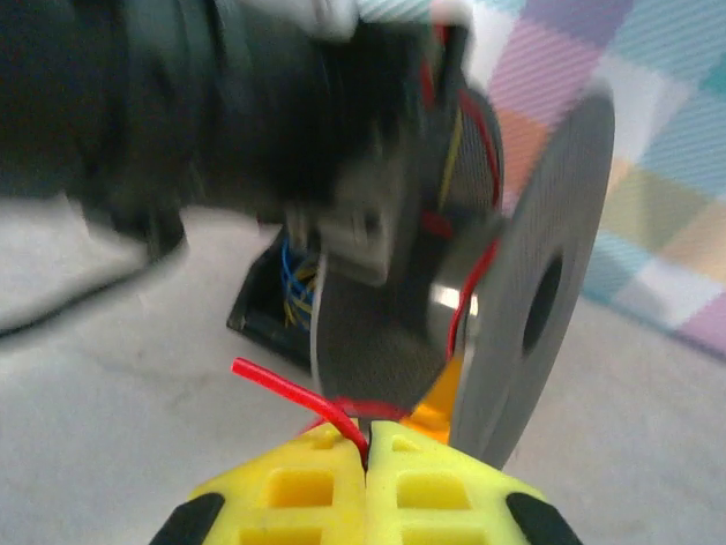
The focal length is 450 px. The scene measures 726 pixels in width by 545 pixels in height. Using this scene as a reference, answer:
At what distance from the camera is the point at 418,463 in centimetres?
7.3

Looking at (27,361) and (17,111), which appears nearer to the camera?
(17,111)

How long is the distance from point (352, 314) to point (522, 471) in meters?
0.309

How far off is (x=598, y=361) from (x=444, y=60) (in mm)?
498

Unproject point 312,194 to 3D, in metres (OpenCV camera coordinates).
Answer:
(-0.014, -0.022, 0.126)

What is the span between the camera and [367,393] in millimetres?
224

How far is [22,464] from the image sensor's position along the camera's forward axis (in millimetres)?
336

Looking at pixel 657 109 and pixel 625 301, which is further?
pixel 625 301

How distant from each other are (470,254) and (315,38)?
114mm

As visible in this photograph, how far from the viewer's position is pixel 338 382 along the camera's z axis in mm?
213

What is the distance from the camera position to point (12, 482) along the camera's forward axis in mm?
328

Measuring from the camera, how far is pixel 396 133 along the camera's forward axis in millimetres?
114

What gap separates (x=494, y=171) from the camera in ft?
0.794

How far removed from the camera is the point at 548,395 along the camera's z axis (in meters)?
0.475

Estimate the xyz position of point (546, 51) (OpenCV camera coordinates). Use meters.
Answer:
(0.181, -0.218, 0.448)

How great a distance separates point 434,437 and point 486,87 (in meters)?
0.365

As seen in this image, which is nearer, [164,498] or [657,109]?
[164,498]

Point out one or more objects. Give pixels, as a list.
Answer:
- red-orange wire (296, 393)
